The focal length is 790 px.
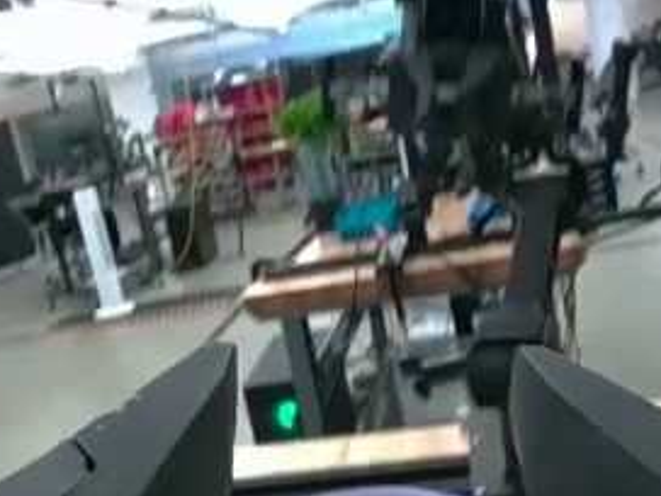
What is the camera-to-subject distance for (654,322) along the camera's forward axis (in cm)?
347.7

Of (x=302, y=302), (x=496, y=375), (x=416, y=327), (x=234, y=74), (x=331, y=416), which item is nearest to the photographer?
(x=496, y=375)

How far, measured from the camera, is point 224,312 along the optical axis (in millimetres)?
5114

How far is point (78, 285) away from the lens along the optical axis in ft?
19.127

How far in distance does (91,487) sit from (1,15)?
5.897 meters

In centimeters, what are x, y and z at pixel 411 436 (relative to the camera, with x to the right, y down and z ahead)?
(9.6, 22.3, 93.6)

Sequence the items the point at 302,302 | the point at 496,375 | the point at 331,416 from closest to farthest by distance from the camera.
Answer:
1. the point at 496,375
2. the point at 302,302
3. the point at 331,416

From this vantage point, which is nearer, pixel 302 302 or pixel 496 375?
pixel 496 375

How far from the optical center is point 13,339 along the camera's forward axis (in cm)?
551.9

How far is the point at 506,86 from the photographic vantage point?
59.3cm

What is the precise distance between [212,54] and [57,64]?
1091 millimetres

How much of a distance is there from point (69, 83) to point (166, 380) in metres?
5.811

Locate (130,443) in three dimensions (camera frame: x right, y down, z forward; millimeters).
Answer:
(-19, 19, 75)

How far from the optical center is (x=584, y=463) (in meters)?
0.082

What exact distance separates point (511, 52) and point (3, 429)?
3981mm

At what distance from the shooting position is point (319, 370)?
2319 mm

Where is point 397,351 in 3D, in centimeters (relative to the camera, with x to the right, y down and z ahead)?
(26.2, 40.9, 313.0)

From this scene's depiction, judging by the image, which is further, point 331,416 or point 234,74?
point 234,74

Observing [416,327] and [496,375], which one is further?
[416,327]

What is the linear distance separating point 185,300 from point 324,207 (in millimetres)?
3273

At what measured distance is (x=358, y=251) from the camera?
2117 mm

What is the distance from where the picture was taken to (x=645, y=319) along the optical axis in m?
3.537

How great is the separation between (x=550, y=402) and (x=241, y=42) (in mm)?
5629
